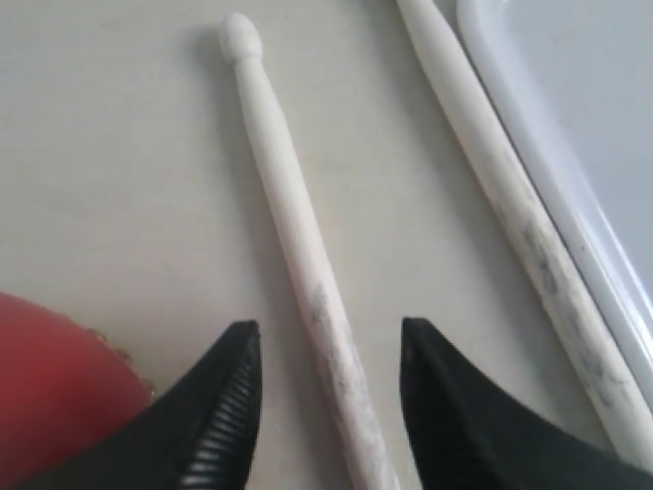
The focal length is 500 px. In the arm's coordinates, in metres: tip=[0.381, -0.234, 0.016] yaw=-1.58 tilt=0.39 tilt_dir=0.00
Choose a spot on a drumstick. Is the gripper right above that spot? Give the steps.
Drumstick: at (313, 281)
Where the gripper would land: (329, 328)
Error right in the picture ≈ -0.005 m
Error up in the picture ≈ 0.014 m
Picture right, in the arm's axes = (cos(yaw), sin(yaw)) = (cos(-1.58), sin(-1.58)) = (-0.009, -1.000)
Picture up, in the arm's axes = (-sin(yaw), cos(yaw)) = (1.000, -0.009)
Move = error right · picture right + error up · picture up = -0.005 · (-0.009, -1.000) + 0.014 · (1.000, -0.009) = (0.014, 0.005) m
Goal = tip + move = (0.381, -0.234) + (0.014, 0.005) = (0.395, -0.229) m
Distance to move = √(0.014² + 0.005²) = 0.015 m
Lined up (within 0.02 m)? 0.015 < 0.02, so yes
